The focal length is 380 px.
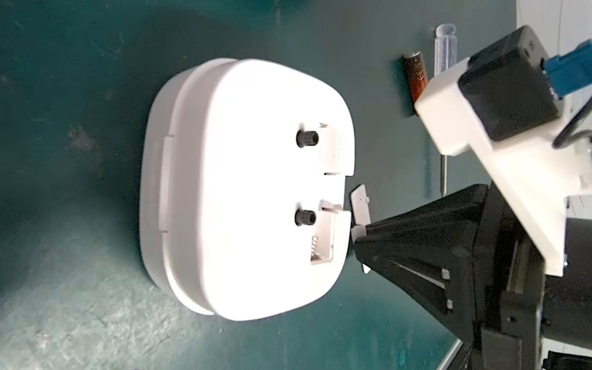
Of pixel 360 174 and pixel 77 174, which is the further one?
pixel 360 174

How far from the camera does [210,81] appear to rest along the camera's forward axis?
12.1 centimetres

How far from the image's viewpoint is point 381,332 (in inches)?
11.55

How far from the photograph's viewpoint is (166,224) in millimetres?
123

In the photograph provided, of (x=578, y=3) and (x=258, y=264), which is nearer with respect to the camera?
(x=258, y=264)

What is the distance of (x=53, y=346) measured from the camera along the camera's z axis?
11.8 cm

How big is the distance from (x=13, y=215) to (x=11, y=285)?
0.020 m

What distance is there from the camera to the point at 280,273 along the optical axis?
14.2cm

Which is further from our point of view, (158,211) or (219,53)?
(219,53)

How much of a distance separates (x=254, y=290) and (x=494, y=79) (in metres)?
0.108

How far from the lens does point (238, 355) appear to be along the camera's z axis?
18.2 centimetres

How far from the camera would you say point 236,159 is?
124 millimetres

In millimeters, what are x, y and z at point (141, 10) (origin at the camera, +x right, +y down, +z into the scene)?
(-56, -59, 134)

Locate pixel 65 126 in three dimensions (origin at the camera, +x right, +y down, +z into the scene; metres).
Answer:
(-0.074, -0.018, 0.116)

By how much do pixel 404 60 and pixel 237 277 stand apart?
9.04 inches

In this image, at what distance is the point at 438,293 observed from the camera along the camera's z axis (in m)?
0.206

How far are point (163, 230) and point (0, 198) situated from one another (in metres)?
0.047
